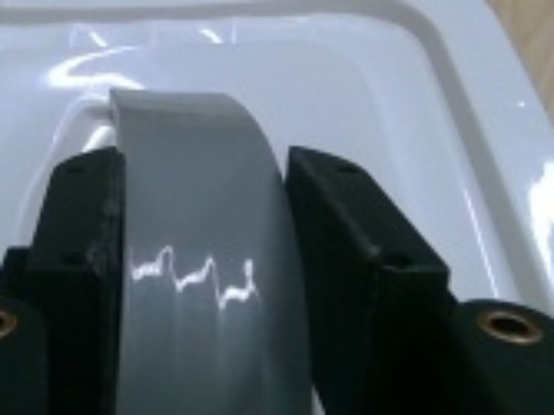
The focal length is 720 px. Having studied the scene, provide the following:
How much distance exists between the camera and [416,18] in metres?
0.183

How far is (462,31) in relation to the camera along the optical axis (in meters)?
0.180

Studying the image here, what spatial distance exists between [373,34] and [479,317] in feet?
0.395

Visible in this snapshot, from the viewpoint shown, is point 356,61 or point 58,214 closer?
point 58,214

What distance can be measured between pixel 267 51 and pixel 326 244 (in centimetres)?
9.8

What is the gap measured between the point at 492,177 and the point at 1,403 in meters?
0.114

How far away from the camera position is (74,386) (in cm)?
7.4

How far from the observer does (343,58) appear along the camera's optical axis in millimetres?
178

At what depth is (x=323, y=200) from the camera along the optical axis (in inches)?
3.58

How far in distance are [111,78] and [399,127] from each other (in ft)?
0.221

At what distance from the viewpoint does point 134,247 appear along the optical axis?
3.37 inches

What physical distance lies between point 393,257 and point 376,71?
0.106 m

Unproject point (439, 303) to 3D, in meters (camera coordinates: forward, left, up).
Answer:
(0.078, -0.016, -0.010)

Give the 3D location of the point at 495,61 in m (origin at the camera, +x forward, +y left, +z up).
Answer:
(0.176, -0.049, 0.034)

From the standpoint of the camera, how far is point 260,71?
173 millimetres

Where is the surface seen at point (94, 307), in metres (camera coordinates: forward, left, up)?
(0.072, 0.019, -0.010)

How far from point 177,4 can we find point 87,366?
0.414ft

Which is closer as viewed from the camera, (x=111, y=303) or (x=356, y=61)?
(x=111, y=303)

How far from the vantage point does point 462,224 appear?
0.472ft

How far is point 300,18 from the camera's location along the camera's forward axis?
186 millimetres
